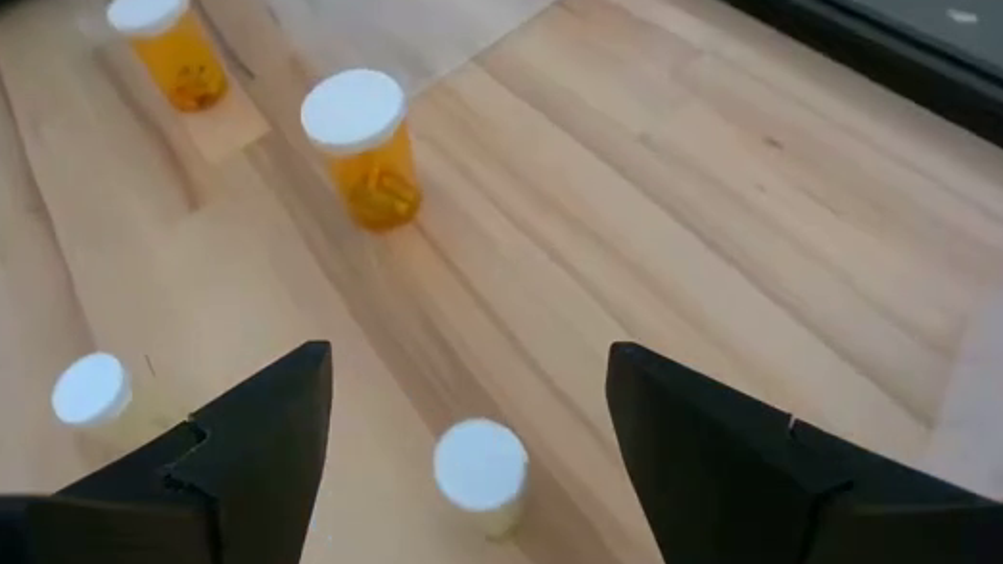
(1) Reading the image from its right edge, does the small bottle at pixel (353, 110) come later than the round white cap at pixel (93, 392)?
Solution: No
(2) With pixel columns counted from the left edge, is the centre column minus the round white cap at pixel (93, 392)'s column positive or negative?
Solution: Positive
